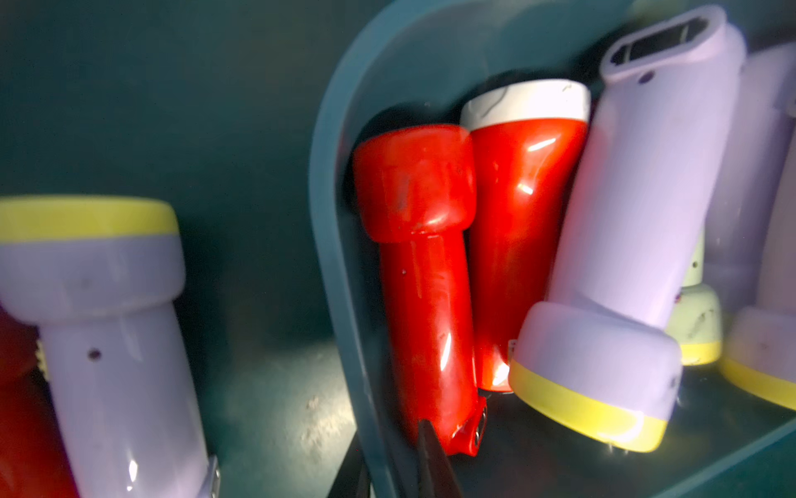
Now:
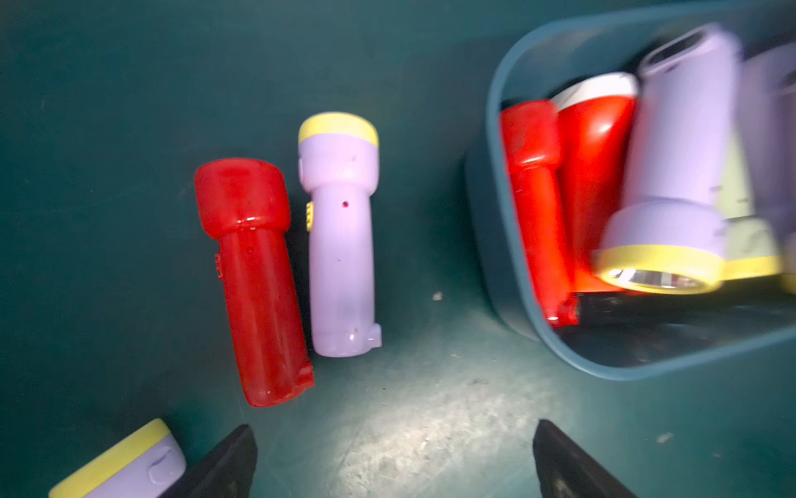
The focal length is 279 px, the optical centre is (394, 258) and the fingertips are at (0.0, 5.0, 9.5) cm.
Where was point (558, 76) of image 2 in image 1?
[482, 63]
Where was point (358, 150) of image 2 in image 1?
[106, 259]
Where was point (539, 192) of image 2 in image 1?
[430, 271]
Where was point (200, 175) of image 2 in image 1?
out of view
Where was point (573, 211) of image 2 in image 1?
[484, 284]
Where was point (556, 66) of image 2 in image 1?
[477, 48]
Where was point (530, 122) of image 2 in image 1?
[417, 165]
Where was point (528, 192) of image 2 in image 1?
[414, 272]
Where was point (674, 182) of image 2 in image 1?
[621, 287]
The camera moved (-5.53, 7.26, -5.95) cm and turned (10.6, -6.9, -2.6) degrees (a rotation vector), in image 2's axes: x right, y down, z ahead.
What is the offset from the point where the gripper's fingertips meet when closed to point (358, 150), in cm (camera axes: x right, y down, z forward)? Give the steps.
Match in image 1: (106, 259)
Lens distortion: small
Corrected for the turn = (106, 259) rotated by (-10.6, 6.9, 2.6) degrees = (164, 297)
Parallax in x = 164 - 358 = -194 px
Pixels from centre = 164 - 394 = -230 px
Depth = (focal length * move right - pixels from centre * move ahead) / parallax = (279 * (-5.53) - (-230) * (-5.95)) / (-194) = (-1542.87 - 1368.5) / (-194) = -2911.37 / (-194) = 15.0 cm
Right of the camera ≈ -1.9 cm
Down from the camera ≈ -5.5 cm
From the fingertips = (right, down, depth) - fingertips = (-1.9, -5.5, 15.0) - (0.0, 5.0, 9.5) = (-1.9, -10.5, 5.5) cm
Between the fingers? no
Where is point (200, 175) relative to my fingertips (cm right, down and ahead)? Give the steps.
Match in image 1: out of view, so can't triangulate
Depth ≈ 14.2 cm
Right of the camera ≈ -9.9 cm
Down from the camera ≈ -4.0 cm
From the fingertips = (right, down, depth) - fingertips = (-9.9, -4.0, 14.2) - (0.0, 5.0, 9.5) = (-9.9, -9.0, 4.7) cm
Between the fingers? no
